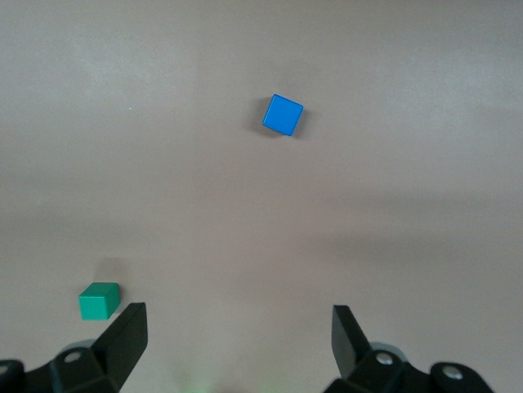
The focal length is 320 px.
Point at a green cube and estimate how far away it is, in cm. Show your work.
Location: (99, 299)
Opposite edges: (99, 282), (99, 319)
Size in pixels = 319 - 282 = 37 px
Real size ≈ 6.7 cm
Depth = focal length × real size / size in pixels = 320 × 6.7 / 37 = 57.9 cm
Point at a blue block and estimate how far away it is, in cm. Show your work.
Location: (283, 112)
Opposite edges: (267, 108), (297, 121)
Size in pixels = √((297 - 267)² + (121 - 108)²) = 33 px
Real size ≈ 5.0 cm
Depth = focal length × real size / size in pixels = 320 × 5.0 / 33 = 48.5 cm
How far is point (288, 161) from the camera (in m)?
0.552
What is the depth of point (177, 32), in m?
0.499
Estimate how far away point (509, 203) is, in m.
0.571
